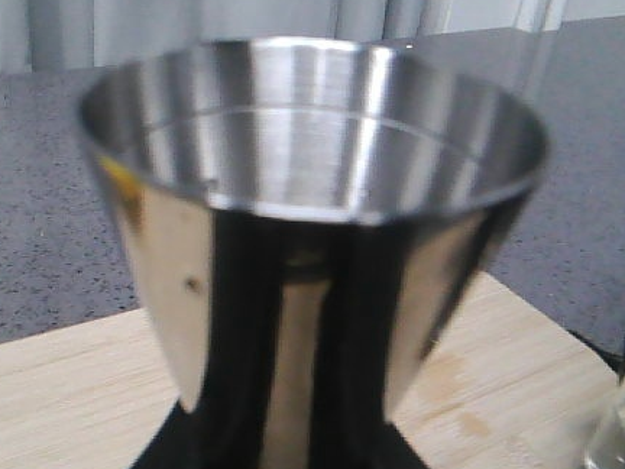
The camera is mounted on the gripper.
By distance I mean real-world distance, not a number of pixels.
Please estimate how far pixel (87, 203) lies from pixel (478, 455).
Just about 246 millimeters.
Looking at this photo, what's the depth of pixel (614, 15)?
Maybe 942 millimeters.
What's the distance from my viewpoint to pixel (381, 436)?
Its depth is about 83 millimeters.
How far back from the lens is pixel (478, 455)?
243 millimeters.
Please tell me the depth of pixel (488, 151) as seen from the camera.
It's about 92 millimeters away.
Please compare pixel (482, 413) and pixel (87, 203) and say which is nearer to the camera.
Pretty sure it's pixel (482, 413).
